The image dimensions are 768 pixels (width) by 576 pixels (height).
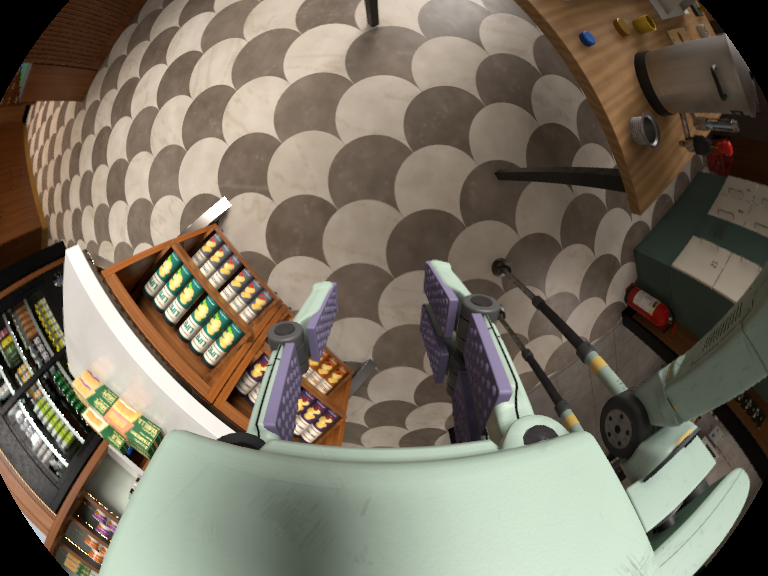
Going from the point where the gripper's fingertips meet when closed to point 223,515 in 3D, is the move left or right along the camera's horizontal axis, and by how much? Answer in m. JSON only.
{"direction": "left", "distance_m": 0.020}

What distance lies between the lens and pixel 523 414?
4.8cm

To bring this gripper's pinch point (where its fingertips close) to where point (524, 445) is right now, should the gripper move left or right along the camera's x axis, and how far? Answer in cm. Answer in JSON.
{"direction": "right", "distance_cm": 2.7}

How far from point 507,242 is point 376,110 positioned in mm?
868

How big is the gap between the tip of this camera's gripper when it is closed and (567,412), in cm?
85.0

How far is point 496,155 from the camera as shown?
989mm

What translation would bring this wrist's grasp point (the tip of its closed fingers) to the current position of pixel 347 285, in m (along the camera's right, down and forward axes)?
(-0.176, -0.024, 1.118)

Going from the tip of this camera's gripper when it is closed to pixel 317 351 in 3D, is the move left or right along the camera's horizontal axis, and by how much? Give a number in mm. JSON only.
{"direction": "left", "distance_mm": 26}

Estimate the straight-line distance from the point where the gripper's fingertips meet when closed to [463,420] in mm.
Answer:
69

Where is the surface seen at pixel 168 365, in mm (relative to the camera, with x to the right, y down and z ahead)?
(-627, 226, 539)

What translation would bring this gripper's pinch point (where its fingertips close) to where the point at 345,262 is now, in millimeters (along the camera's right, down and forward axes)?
(-180, -133, 1072)

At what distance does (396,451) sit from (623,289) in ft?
6.750

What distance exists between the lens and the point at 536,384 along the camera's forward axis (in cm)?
154.1

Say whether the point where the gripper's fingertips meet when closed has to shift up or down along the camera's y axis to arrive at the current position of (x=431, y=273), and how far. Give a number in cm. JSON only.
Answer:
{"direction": "up", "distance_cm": 1.9}

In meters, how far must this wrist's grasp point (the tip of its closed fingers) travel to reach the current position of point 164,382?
0.692

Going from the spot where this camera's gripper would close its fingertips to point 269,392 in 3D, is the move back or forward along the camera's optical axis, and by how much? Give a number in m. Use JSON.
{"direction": "back", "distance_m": 0.065}

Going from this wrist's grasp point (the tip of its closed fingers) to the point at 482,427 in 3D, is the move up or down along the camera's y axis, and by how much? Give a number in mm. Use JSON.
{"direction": "down", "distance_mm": 24}

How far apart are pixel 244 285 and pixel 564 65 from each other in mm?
2005

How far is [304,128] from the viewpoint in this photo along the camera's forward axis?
37.49 inches

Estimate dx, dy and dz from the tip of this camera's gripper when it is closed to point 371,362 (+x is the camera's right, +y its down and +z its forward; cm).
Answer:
(-6.9, 41.4, 129.6)
